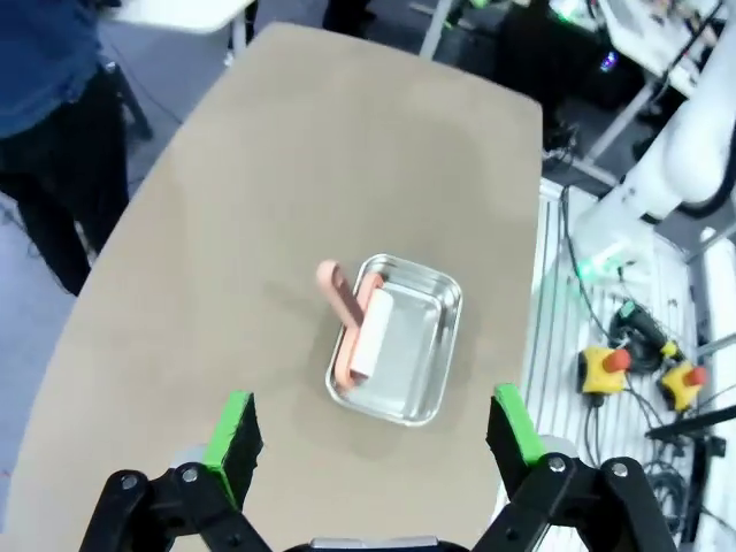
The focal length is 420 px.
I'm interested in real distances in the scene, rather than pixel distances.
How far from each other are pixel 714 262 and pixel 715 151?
0.581 meters

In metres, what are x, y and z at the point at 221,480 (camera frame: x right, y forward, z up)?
(-0.039, 0.098, -0.053)

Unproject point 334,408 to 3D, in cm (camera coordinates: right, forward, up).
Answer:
(-3.7, 46.9, -14.6)

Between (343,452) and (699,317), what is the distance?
91.8 centimetres

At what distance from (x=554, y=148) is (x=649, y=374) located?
5.013ft

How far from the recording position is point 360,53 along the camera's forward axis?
738 millimetres

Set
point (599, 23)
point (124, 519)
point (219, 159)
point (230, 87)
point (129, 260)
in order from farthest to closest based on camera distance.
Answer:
point (599, 23), point (230, 87), point (219, 159), point (129, 260), point (124, 519)

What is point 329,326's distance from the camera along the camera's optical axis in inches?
20.04

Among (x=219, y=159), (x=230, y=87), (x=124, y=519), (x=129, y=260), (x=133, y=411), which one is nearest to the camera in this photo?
(x=124, y=519)

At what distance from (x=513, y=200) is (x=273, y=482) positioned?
1.763ft

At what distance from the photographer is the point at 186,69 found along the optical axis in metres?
1.771

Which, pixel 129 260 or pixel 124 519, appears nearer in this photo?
pixel 124 519

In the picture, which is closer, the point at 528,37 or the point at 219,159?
the point at 219,159

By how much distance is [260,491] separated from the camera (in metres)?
0.418

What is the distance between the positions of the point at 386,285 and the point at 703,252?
906 mm

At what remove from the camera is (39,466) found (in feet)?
1.220

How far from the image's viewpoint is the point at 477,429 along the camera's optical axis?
48.2 cm

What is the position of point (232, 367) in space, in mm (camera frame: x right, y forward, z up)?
(-157, 469, -100)

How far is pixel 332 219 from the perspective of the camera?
1.872ft

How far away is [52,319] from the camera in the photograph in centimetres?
121.9

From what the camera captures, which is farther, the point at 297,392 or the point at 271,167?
the point at 271,167

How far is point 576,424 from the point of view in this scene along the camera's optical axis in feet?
2.134

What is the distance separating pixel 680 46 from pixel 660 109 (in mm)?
410
